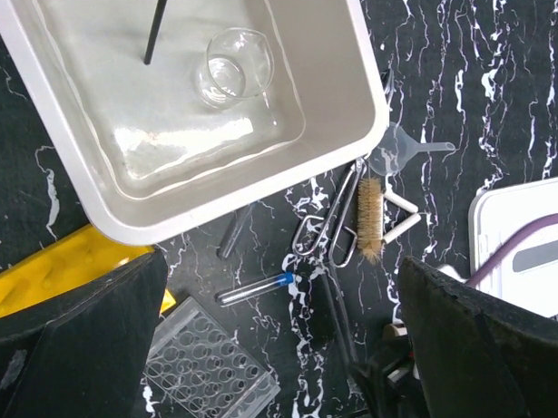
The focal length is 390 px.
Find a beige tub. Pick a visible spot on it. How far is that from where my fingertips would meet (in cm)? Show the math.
Where the fingertips would meet: pixel (278, 262), depth ≈ 14.9 cm
Beige tub: pixel (343, 84), depth ≈ 30.0 cm
Forward = object depth − fingertip depth = 30.0 − 14.9 = 15.1 cm
Right of the fingertips ≈ 4.7 cm
Down from the fingertips ≈ -11.7 cm
Total distance = √(forward² + right² + down²) = √(15.1² + 4.7² + (-11.7)²) = 19.7 cm
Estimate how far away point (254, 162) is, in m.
0.354
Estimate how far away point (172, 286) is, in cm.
38.6
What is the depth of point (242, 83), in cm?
38.6
